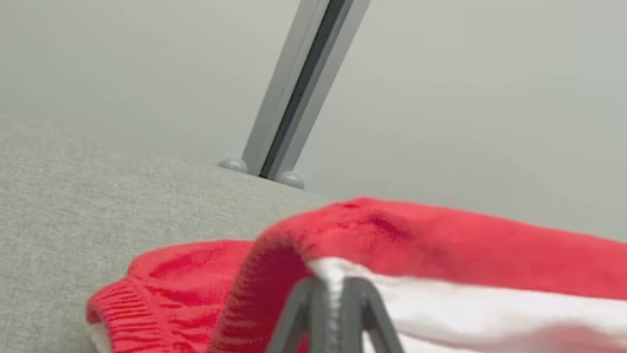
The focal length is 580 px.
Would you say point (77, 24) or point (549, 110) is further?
point (549, 110)

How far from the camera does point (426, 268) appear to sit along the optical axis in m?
0.129

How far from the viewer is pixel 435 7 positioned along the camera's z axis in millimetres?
689

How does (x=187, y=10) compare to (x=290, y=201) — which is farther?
(x=187, y=10)

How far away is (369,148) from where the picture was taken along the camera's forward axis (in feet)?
2.506

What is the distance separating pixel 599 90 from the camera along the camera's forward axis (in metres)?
0.773

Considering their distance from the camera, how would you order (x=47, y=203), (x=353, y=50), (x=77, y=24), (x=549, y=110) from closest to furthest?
1. (x=47, y=203)
2. (x=77, y=24)
3. (x=353, y=50)
4. (x=549, y=110)

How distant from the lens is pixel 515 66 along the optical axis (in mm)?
740

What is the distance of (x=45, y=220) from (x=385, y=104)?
20.49 inches

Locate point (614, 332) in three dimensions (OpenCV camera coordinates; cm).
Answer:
(8.1, 4.2, 14.8)

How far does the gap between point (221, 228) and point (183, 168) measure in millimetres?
70

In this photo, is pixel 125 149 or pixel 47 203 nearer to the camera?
pixel 47 203

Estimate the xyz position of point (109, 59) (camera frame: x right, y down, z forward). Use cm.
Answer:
(-21.2, -11.9, 64.2)

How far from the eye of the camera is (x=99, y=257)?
0.262 metres

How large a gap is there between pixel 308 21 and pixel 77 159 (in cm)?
38.6

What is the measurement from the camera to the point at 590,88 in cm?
77.0

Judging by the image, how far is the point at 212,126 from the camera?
2.296ft

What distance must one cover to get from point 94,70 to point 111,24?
53 millimetres

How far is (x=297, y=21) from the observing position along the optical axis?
26.17 inches

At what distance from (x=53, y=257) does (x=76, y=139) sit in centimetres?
12.6

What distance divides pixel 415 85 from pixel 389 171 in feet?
0.389

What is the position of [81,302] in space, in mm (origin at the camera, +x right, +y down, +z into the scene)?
(-93, 50, 233)

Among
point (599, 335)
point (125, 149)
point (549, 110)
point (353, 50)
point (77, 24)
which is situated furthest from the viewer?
point (549, 110)
